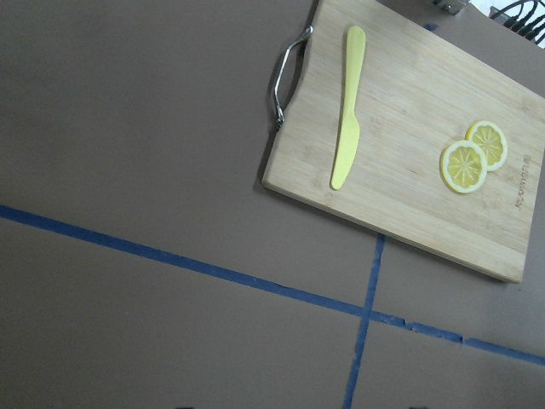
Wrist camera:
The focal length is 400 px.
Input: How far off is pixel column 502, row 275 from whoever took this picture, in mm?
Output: 437 millimetres.
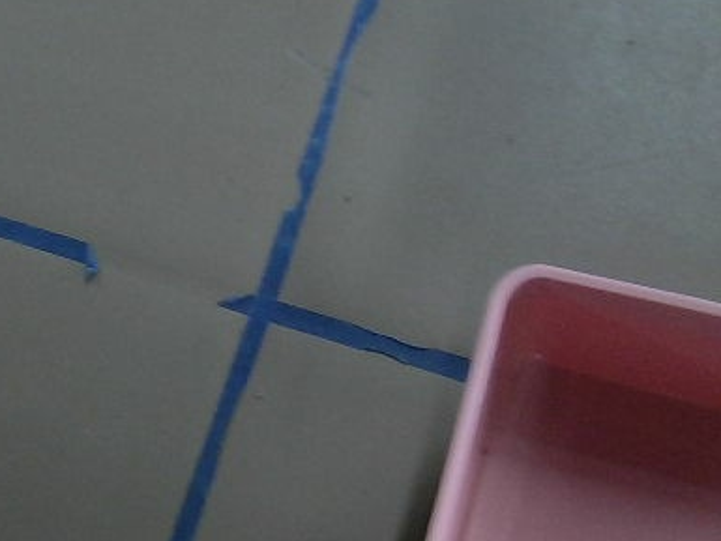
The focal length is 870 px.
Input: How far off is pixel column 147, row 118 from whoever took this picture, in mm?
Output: 411 millimetres.
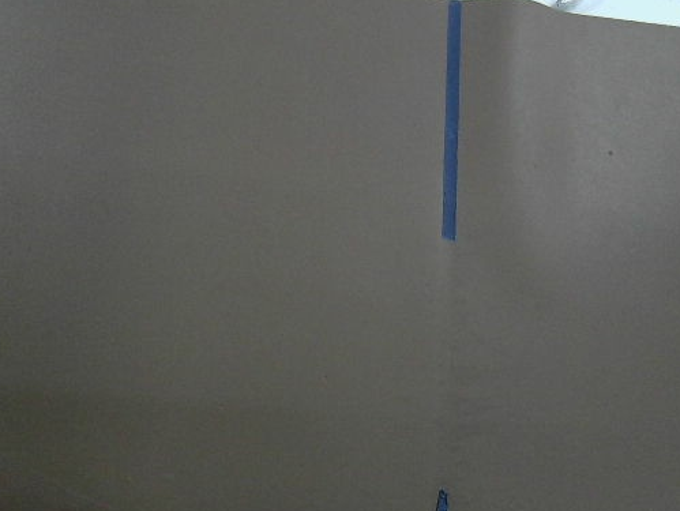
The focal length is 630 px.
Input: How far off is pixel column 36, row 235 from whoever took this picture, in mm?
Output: 421 millimetres.
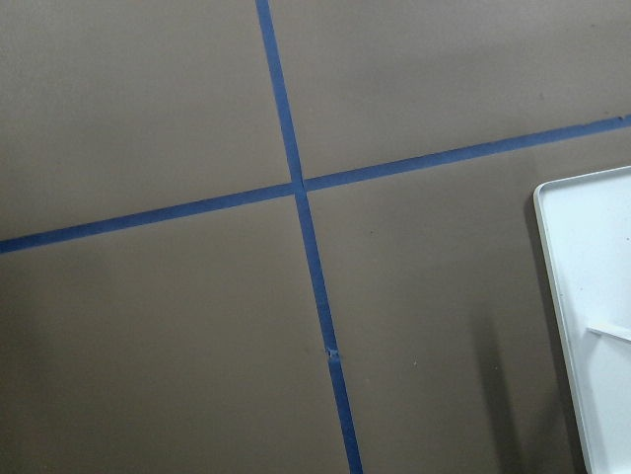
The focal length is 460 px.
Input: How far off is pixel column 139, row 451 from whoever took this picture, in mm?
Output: 355 millimetres.
